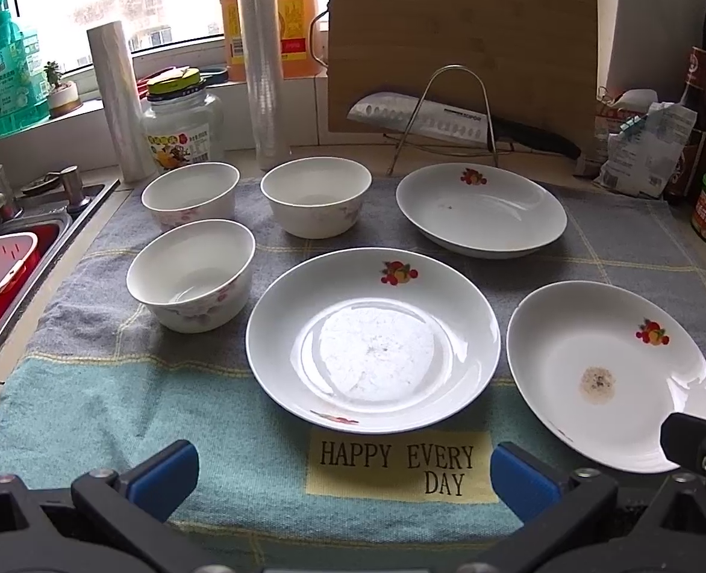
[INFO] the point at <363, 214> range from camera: 49cm.
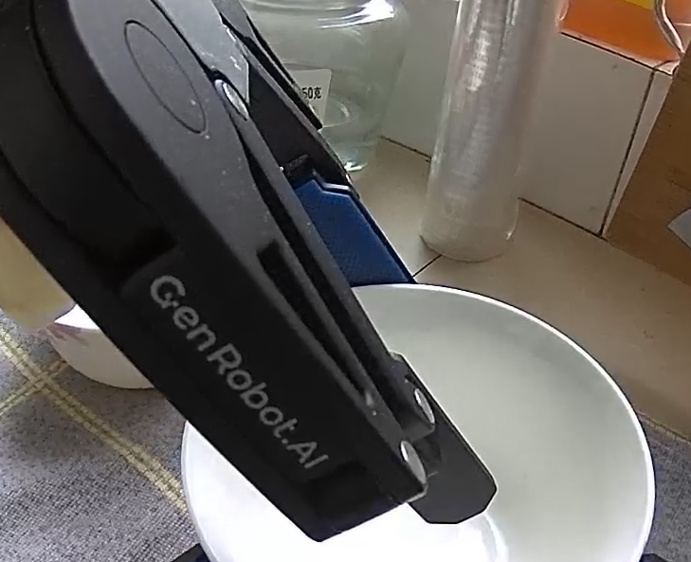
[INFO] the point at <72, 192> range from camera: 7cm.
